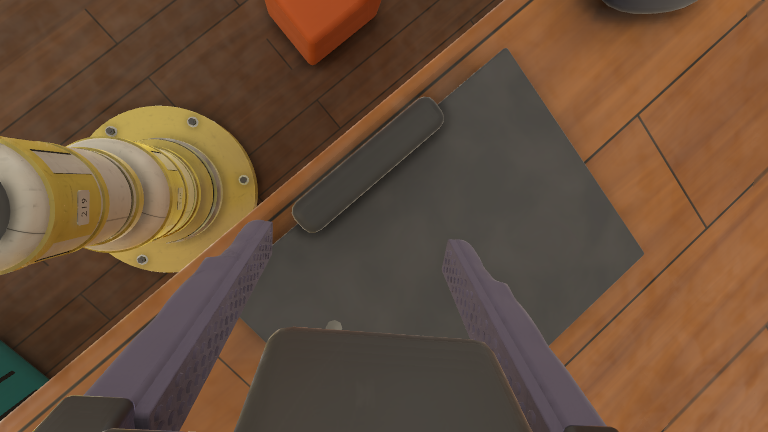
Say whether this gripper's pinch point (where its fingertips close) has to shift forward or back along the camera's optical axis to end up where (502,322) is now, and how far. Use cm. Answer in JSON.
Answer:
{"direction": "back", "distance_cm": 5.7}

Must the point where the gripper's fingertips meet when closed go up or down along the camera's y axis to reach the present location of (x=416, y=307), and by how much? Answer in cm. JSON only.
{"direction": "down", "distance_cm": 5.2}

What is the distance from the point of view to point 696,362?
1.210ft

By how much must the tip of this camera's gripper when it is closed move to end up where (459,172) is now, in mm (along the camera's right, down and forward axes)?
(65, -46, 89)

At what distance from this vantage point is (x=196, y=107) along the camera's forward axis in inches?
36.80

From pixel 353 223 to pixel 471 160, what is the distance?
9.6 cm

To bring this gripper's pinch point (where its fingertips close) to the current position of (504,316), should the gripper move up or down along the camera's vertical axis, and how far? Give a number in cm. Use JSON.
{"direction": "down", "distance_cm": 1.7}

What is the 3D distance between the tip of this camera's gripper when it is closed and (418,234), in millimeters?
95

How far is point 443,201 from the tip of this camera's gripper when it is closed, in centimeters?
10.7

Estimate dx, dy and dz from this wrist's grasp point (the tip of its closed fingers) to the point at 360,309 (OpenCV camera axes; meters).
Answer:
(-0.006, 0.052, 0.085)

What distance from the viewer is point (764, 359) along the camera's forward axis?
386mm

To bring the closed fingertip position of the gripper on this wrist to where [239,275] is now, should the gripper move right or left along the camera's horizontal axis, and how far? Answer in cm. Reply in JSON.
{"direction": "left", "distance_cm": 3.7}

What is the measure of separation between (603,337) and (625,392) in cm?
6.6

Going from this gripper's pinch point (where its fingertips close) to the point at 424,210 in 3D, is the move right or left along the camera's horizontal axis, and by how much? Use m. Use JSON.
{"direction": "right", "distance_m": 0.040}

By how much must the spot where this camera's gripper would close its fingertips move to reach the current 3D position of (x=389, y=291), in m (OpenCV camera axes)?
(0.015, 0.040, 0.088)

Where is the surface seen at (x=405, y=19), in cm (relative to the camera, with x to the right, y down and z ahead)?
(6.1, -55.8, 101.5)

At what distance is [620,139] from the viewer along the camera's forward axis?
1.069 feet

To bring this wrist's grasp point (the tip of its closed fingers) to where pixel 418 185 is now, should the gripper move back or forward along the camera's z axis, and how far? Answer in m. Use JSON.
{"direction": "forward", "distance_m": 0.084}

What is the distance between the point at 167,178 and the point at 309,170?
1.670 feet

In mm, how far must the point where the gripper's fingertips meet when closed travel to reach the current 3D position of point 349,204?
68
